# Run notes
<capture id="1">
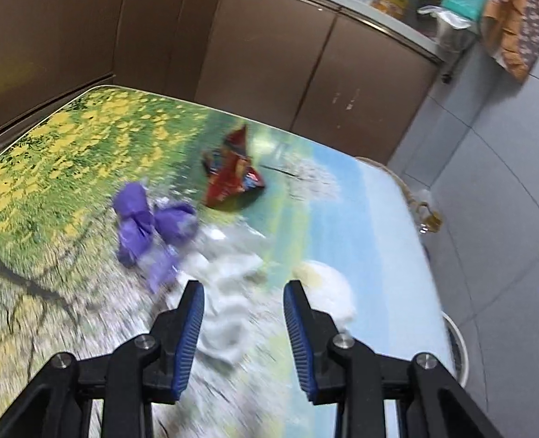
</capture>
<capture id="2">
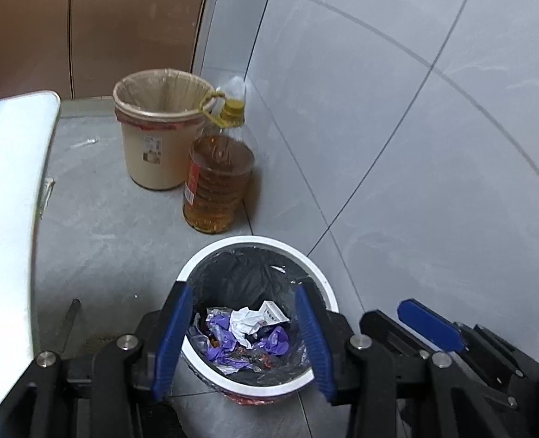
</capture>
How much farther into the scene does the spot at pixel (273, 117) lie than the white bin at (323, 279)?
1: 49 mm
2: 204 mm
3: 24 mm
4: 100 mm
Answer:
2: 204 mm
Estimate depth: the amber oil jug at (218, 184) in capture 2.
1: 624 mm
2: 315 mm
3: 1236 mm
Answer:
1: 624 mm
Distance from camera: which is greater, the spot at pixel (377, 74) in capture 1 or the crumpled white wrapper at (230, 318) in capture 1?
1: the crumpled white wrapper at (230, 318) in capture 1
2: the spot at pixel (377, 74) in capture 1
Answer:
2: the spot at pixel (377, 74) in capture 1
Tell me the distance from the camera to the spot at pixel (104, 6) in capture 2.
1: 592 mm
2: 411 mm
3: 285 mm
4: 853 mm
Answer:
1: 592 mm
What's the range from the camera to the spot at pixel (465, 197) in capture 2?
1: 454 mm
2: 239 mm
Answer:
2: 239 mm
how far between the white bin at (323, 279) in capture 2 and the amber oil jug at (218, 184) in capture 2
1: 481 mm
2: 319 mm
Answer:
2: 319 mm
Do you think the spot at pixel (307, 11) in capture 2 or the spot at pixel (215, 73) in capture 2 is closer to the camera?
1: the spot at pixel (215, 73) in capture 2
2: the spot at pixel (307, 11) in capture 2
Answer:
2: the spot at pixel (307, 11) in capture 2
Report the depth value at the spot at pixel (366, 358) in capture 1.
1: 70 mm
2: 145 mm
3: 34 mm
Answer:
1: 70 mm
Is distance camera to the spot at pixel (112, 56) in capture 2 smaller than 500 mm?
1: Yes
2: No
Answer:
2: No
